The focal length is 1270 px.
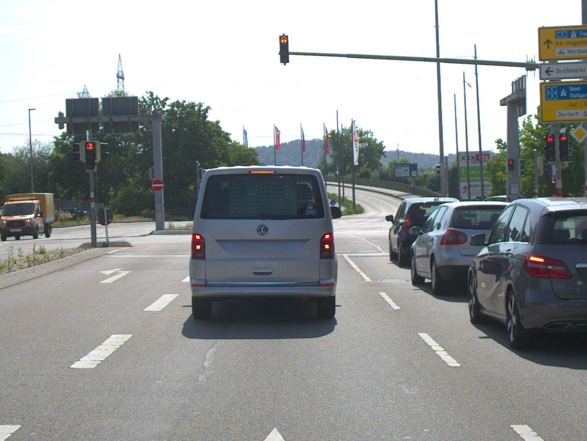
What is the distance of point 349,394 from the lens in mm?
10115

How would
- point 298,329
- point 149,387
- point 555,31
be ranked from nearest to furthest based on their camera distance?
1. point 149,387
2. point 298,329
3. point 555,31

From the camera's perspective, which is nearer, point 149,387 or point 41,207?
point 149,387

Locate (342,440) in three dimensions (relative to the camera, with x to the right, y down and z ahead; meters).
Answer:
(0.32, 1.40, 8.17)

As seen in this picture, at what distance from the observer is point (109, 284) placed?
2321cm

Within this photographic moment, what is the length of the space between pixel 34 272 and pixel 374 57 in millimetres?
16201

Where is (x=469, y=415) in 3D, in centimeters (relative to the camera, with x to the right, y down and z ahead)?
(125, 138, 905)

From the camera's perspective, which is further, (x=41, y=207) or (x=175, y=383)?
(x=41, y=207)

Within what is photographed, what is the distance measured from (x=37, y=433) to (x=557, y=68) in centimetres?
3140

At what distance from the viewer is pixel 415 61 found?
37956mm

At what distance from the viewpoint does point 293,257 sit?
15606mm

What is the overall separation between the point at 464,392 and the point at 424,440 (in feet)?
6.90

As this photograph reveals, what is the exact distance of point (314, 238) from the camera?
15.7 m

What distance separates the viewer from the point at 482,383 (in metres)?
10.7

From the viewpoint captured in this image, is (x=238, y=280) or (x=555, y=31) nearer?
(x=238, y=280)

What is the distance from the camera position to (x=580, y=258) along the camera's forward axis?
12518 millimetres

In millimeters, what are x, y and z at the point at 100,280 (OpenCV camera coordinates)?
(-3729, 1152, 24628)

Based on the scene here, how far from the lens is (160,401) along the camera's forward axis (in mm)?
9784

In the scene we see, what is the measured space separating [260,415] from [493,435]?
1708mm

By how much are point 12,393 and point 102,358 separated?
2348mm

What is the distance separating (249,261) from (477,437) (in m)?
7.70

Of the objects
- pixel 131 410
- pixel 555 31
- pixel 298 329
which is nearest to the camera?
pixel 131 410

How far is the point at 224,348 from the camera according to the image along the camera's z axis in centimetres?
1337
